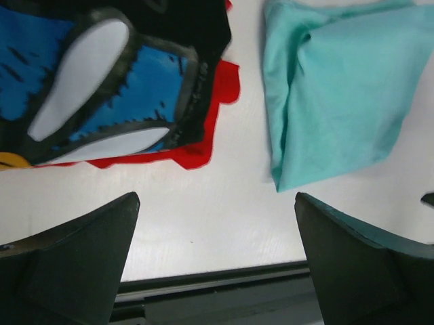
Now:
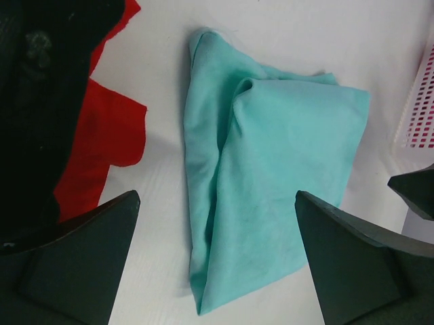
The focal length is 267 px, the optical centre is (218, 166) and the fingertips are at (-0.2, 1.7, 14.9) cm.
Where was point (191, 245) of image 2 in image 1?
[271, 150]
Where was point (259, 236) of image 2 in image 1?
[319, 144]
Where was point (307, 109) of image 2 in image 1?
[363, 42]
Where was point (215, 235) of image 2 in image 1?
[287, 143]
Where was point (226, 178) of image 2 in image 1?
[294, 104]
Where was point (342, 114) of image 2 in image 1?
[406, 35]
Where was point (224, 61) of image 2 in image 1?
[289, 22]
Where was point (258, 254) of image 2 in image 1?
[319, 156]
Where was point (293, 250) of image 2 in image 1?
[349, 155]
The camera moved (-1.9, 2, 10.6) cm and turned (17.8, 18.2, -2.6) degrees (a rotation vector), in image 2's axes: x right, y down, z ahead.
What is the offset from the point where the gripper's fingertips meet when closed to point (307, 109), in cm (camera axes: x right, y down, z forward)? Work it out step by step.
Match in image 1: (363, 42)
Lens distortion: small
With the camera's turn undone = (363, 42) rotated by (-17.8, -18.2, 2.6) degrees = (262, 144)
Shift in x = 262 - 307 = -45 px
Pixels from centre = 262 - 218 = 44 px
Depth = (focal length * move right - pixels from centre * move ahead) / shift = (267 * (-1.9) - 44 * 10.6) / (-45) = (-507.3 - 466.4) / (-45) = -973.7 / (-45) = 21.6 cm
Right of the camera = (x - centre x) * depth / focal length = (307 - 218) * 21.6 / 267 = 7.2 cm
Down from the camera = (y - centre y) * depth / focal length = (109 - 166) * 21.6 / 267 = -4.6 cm
From the fingertips = (right, down, depth) - fingertips = (7.2, -4.6, 21.6) - (-0.2, 1.7, 14.9) = (7.4, -6.3, 6.7) cm
Would closing now pinch that exact spot? no
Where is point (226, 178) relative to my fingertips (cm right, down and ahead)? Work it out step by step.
Match in image 1: (294, 104)
Lens distortion: small
With the camera's turn undone = (294, 104) rotated by (-17.8, -18.2, 2.6) degrees = (207, 191)
Shift in x = 207 - 226 = -19 px
Pixels from centre = 207 - 218 = -11 px
Depth = (focal length * move right - pixels from centre * move ahead) / shift = (267 * (-1.9) - (-11) * 10.6) / (-19) = (-507.3 - (-116.6)) / (-19) = -390.7 / (-19) = 20.6 cm
Right of the camera = (x - centre x) * depth / focal length = (226 - 218) * 20.6 / 267 = 0.6 cm
Down from the camera = (y - centre y) * depth / focal length = (178 - 166) * 20.6 / 267 = 0.9 cm
From the fingertips = (right, down, depth) - fingertips = (0.6, 0.9, 20.6) - (-0.2, 1.7, 14.9) = (0.8, -0.8, 5.7) cm
Would closing now pinch that exact spot? no
